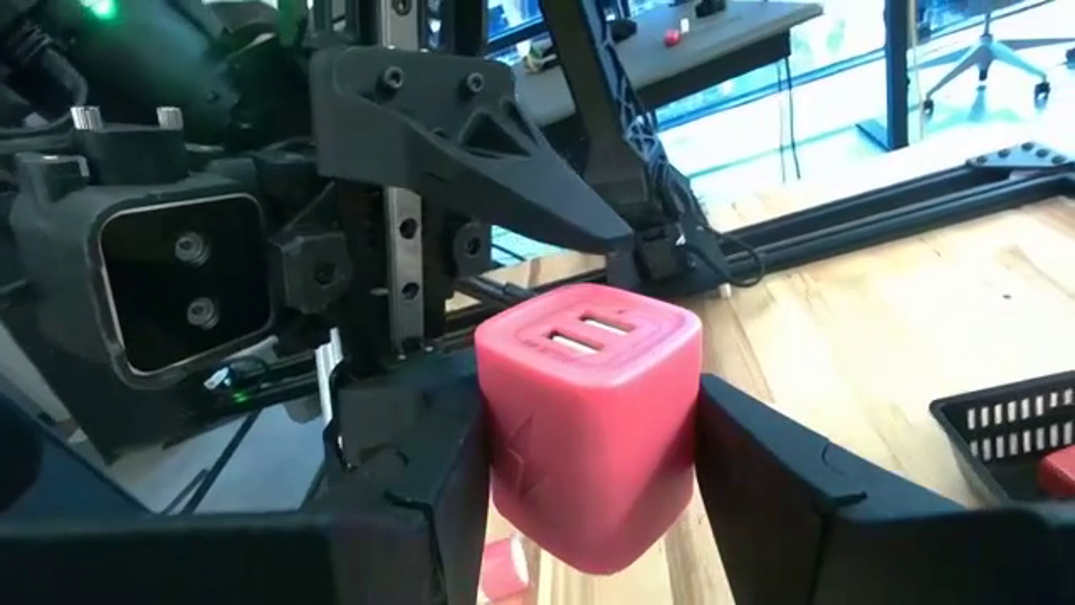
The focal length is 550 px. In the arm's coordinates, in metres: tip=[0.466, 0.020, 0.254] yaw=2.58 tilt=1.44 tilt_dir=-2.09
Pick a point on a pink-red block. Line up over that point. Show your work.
Pink-red block: pixel (587, 419)
Going straight down, the gripper lands at: (602, 398)
Offset right in the picture ≈ 0.000 m
Offset up in the picture ≈ -0.021 m
Picture right, in the arm's axes = (cos(yaw), sin(yaw)) = (cos(2.58), sin(2.58)) = (-0.846, 0.533)
Picture up, in the arm's axes = (-sin(yaw), cos(yaw)) = (-0.533, -0.846)
Move = offset right × picture right + offset up × picture up = 0.000 × (-0.846, 0.533) + (-0.021) × (-0.533, -0.846) = (0.011, 0.018) m
Target = tip + move = (0.466, 0.020) + (0.011, 0.018) = (0.477, 0.038) m
Length of the move = √(0.011² + 0.018²) = 0.021 m
Lined up before the move (within 0.02 m)? 0.021 ≥ 0.02, so no
